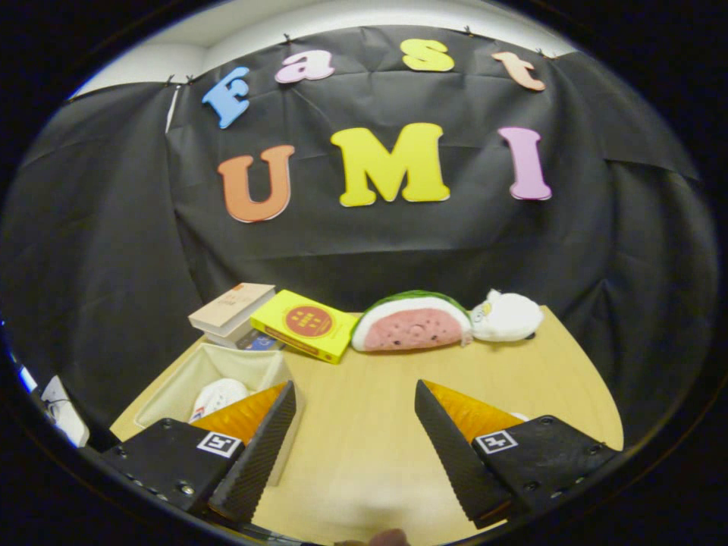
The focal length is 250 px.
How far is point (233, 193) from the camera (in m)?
0.829
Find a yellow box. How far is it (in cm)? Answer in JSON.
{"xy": [308, 324], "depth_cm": 60.9}
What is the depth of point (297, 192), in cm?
79.8
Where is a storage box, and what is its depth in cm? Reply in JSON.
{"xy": [213, 362], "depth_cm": 41.4}
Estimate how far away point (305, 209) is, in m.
0.816
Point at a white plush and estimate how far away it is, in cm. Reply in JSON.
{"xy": [506, 317], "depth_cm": 50.1}
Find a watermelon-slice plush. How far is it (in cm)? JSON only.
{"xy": [415, 319], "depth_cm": 54.7}
